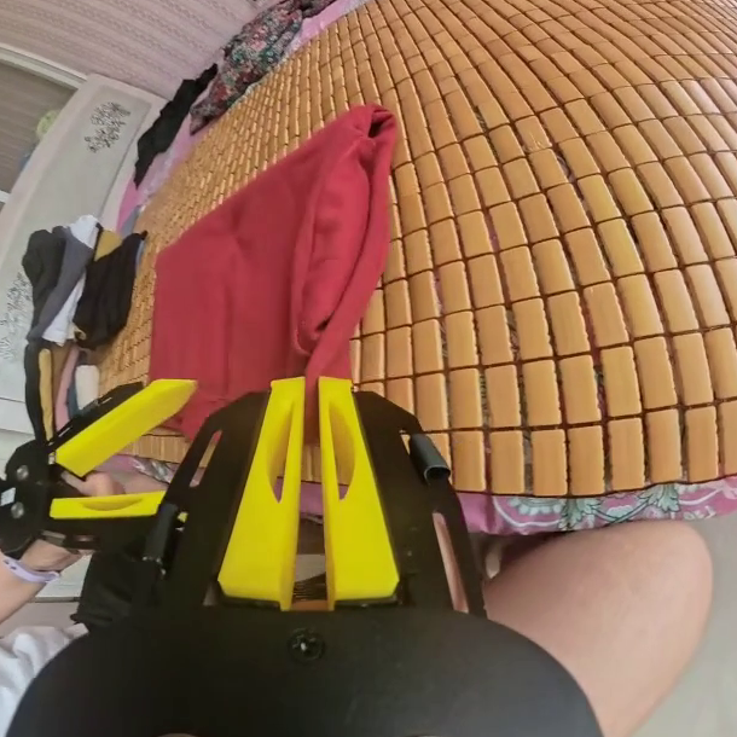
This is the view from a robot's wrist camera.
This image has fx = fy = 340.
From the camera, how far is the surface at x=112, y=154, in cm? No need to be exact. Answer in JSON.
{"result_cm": 123}
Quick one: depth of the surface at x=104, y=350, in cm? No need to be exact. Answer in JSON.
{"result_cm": 89}
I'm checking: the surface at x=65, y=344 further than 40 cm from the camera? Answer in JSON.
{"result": true}
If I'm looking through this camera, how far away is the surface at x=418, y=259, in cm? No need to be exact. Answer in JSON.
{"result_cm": 29}
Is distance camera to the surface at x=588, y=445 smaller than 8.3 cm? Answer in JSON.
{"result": false}
